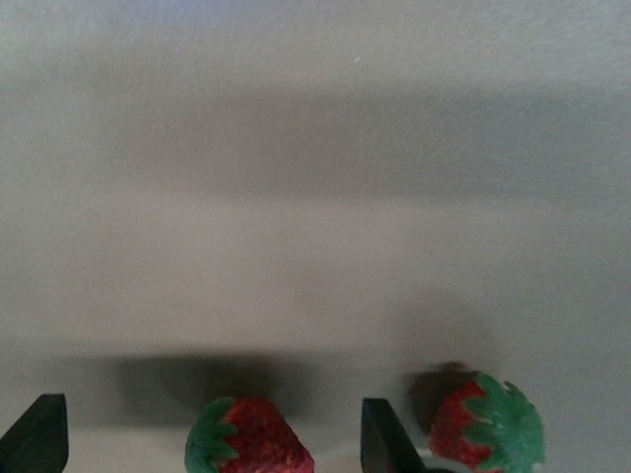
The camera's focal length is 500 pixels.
What's the depth to the small red strawberry at pixel [246, 456], in inches? A rough figure will do. Number only.
6
